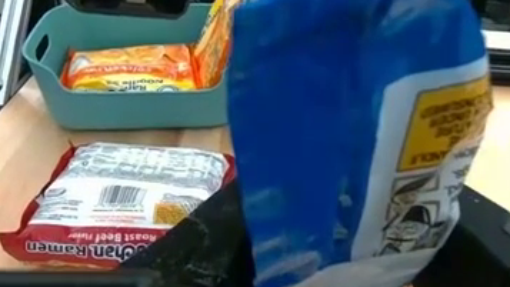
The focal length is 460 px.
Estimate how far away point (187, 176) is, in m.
0.339
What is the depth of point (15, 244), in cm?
29.1
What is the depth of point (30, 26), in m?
0.512
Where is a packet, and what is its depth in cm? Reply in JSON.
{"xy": [357, 74], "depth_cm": 5.4}
